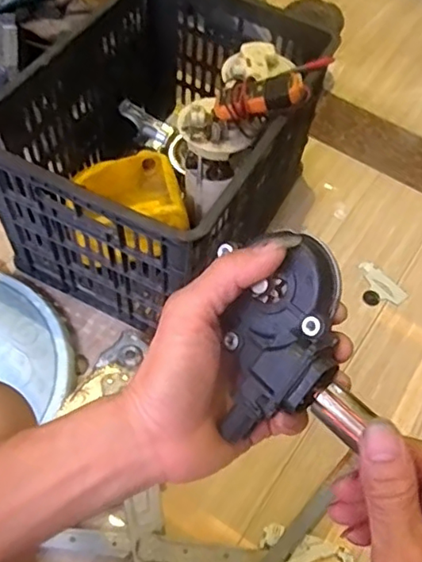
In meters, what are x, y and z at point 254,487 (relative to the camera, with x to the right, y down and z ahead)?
(0.058, 0.276, 0.750)

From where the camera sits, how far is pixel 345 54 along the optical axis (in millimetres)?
1307

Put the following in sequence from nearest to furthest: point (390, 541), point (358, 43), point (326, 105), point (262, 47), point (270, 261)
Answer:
1. point (390, 541)
2. point (270, 261)
3. point (262, 47)
4. point (326, 105)
5. point (358, 43)

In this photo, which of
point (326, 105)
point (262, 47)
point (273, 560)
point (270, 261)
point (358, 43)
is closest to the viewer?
point (270, 261)

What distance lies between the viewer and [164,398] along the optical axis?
28.9 cm

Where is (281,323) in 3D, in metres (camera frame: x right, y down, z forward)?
(0.037, 0.022, 0.302)

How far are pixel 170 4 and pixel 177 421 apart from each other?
0.86m

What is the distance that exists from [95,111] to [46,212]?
0.894ft

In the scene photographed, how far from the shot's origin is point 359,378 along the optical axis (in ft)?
2.81

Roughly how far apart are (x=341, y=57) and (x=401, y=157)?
12.50 inches

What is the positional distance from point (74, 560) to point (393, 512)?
0.55 meters

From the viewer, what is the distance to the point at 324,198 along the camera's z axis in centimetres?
104.9

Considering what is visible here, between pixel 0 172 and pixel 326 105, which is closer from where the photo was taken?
pixel 0 172

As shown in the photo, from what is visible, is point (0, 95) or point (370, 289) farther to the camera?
point (370, 289)

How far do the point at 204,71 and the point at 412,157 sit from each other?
42.6 centimetres

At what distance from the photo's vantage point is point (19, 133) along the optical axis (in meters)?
0.79

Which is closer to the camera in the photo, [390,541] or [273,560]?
[390,541]

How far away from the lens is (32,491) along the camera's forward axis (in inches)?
11.31

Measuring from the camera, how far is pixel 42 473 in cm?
28.9

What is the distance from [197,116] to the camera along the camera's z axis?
0.81m

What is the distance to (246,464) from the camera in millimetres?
768

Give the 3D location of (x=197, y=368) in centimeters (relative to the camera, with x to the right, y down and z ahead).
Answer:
(-0.7, 4.4, 28.9)

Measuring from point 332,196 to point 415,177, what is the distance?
0.17 m
